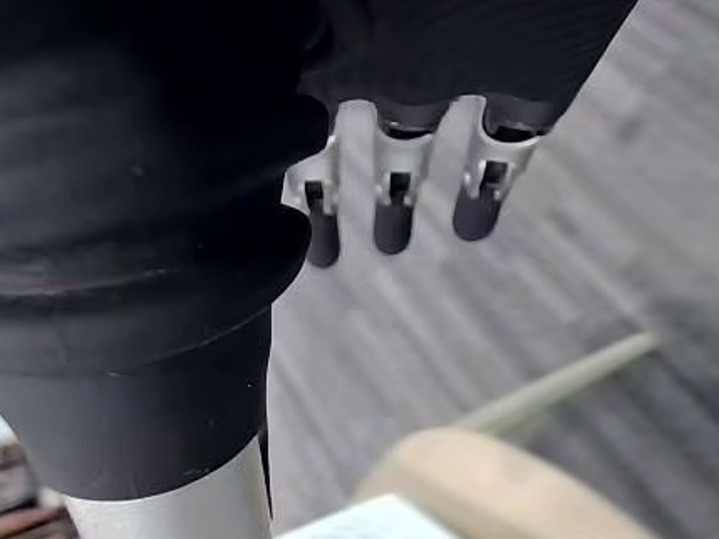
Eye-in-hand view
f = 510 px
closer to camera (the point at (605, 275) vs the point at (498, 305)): point at (605, 275)
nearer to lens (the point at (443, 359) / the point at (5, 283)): point at (5, 283)
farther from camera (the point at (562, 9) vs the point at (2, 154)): point at (562, 9)
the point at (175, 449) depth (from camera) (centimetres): 6.1
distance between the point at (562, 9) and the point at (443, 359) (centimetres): 87.1
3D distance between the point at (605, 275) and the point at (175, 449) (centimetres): 69.1
